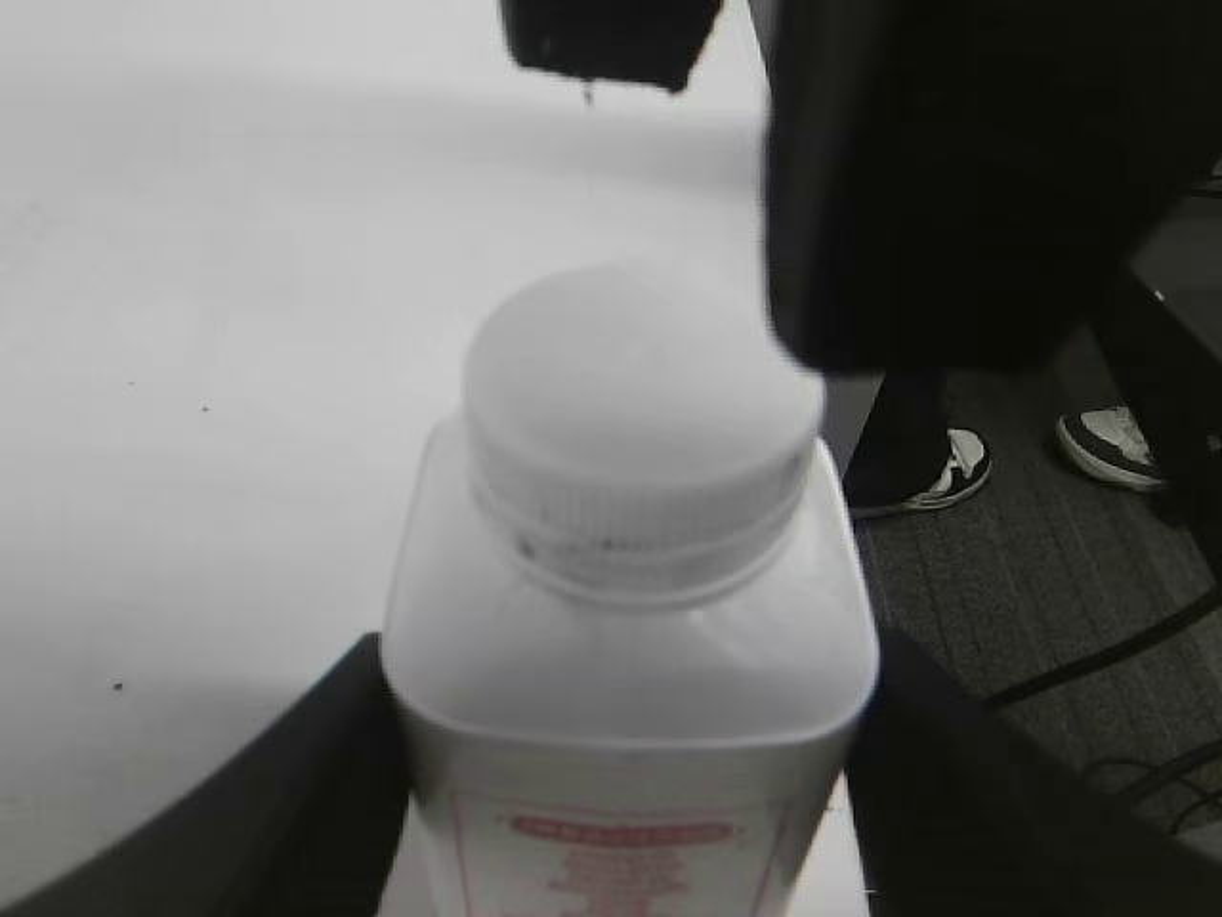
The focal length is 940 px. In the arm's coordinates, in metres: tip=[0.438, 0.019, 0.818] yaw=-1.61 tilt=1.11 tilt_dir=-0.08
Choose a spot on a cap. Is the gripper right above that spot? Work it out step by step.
Cap: pixel (642, 423)
Where the gripper would land: (632, 705)
Gap right in the image ≈ -0.003 m
Gap up in the image ≈ 0.008 m
Image right, in the arm's axes = (cos(yaw), sin(yaw)) = (cos(-1.61), sin(-1.61)) = (-0.039, -0.999)
Image up, in the arm's axes = (-sin(yaw), cos(yaw)) = (0.999, -0.039)
Move = gap right × image right + gap up × image up = -0.003 × (-0.039, -0.999) + 0.008 × (0.999, -0.039) = (0.008, 0.003) m
New position = tip + move = (0.438, 0.019) + (0.008, 0.003) = (0.446, 0.022) m
Length of the move = √(0.008² + 0.003²) = 0.009 m
Lined up (within 0.02 m)? 0.009 < 0.02, so yes
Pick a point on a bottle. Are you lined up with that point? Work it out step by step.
Bottle: pixel (631, 671)
Where the gripper would land: (632, 705)
Gap right in the image ≈ -0.002 m
Gap up in the image ≈ -0.008 m, ignoring height (the point only appears above the landing spot because of the viewpoint)
Image right, in the arm's axes = (cos(yaw), sin(yaw)) = (cos(-1.61), sin(-1.61)) = (-0.039, -0.999)
Image up, in the arm's axes = (-sin(yaw), cos(yaw)) = (0.999, -0.039)
Move = gap right × image right + gap up × image up = -0.002 × (-0.039, -0.999) + (-0.008) × (0.999, -0.039) = (-0.008, 0.002) m
New position = tip + move = (0.438, 0.019) + (-0.008, 0.002) = (0.430, 0.021) m
Length of the move = √((-0.008)² + 0.002²) = 0.008 m
Lined up (within 0.02 m)? 0.008 < 0.02, so yes
